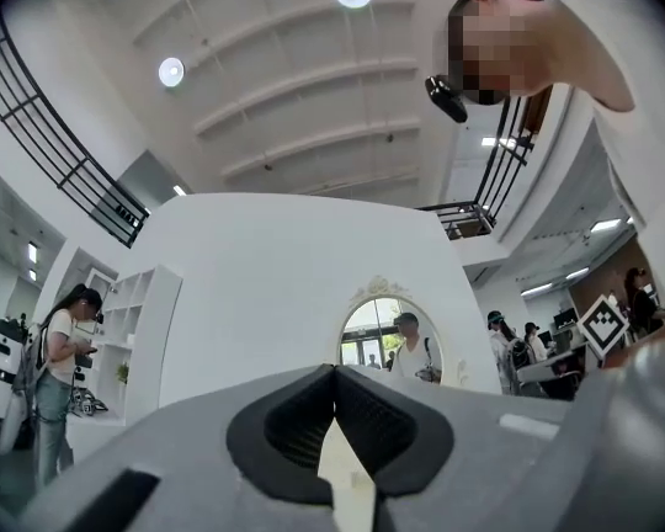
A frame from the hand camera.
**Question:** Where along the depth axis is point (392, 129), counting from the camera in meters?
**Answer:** 4.02

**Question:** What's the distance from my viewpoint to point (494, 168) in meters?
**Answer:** 2.67

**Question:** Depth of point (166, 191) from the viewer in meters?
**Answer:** 3.41

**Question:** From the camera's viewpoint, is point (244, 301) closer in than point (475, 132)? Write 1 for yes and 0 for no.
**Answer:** 1

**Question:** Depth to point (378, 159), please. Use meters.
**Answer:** 4.73

